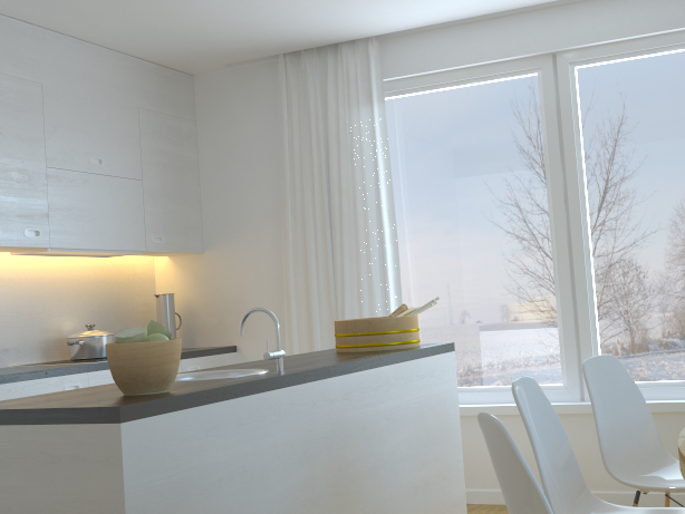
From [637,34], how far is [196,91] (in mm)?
2767

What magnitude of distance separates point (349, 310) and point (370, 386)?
2.11m

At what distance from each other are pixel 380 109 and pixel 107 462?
376cm

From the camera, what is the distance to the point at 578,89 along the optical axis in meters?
5.40

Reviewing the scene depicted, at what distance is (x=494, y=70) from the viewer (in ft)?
18.3

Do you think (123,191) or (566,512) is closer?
(566,512)

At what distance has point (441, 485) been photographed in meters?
4.20

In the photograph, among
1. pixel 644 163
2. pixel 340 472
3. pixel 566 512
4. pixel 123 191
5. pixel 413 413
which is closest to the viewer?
pixel 566 512

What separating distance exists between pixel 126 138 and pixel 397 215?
5.37 feet

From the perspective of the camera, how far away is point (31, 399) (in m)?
2.76

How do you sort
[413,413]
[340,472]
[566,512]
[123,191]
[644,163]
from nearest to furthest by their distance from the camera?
[566,512] → [340,472] → [413,413] → [644,163] → [123,191]

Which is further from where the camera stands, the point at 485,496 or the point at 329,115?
the point at 329,115

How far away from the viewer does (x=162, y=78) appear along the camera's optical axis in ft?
19.9

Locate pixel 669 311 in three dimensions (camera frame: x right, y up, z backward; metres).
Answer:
(1.72, -0.29, -5.17)

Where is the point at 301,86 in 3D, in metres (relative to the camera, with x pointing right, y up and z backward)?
(-0.25, 1.04, -5.98)

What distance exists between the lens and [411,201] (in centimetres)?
581

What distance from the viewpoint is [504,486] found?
2081 mm

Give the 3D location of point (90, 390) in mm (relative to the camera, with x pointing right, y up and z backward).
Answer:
(-750, -399, -2961)

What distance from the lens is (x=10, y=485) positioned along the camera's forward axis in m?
2.48

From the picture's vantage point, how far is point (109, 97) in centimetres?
559

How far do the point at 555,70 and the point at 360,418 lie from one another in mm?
2758

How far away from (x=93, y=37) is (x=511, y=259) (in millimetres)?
2612

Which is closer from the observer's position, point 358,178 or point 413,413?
point 413,413
